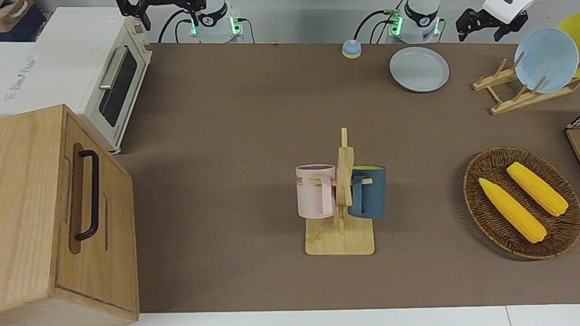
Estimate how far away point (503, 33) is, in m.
0.892
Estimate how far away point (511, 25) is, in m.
0.882
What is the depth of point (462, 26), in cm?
85.1
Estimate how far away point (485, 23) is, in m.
0.842
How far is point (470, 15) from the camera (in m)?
0.825
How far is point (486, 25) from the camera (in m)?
0.840
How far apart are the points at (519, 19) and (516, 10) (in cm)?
14.8
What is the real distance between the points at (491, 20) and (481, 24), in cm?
2.3
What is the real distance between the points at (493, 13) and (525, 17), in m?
0.159
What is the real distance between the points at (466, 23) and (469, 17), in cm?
1.7
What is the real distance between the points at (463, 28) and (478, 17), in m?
0.040
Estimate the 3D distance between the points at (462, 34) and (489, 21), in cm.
7.0
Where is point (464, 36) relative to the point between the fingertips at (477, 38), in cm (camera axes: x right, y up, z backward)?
-4.6, -0.1, 3.4
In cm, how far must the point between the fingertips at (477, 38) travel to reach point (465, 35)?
5.9
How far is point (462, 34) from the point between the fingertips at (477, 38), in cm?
6.3
